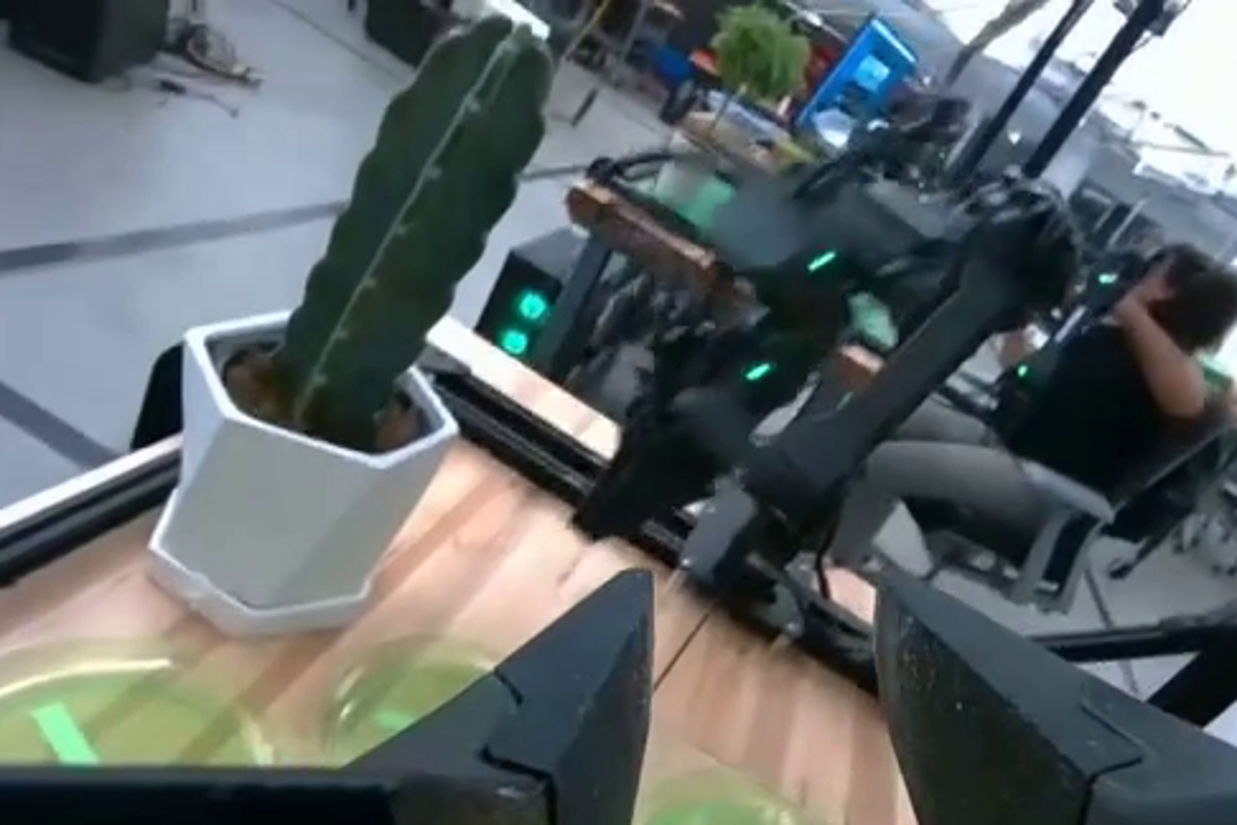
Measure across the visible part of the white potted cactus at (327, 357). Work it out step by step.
Real size ≈ 30.5 cm
Opposite edges: (247, 635), (406, 89)
Size in the image = √((406 − 247)² + (635 − 89)²) = 569 px
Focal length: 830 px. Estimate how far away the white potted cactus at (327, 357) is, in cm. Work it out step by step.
Distance = focal length × real size / size in the image = 830 × 30.5 / 569 = 44.5 cm
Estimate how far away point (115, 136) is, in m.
2.657
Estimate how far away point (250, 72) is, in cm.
368.2
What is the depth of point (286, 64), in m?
3.984
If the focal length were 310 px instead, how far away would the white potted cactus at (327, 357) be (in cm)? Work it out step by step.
Distance = focal length × real size / size in the image = 310 × 30.5 / 569 = 16.6 cm
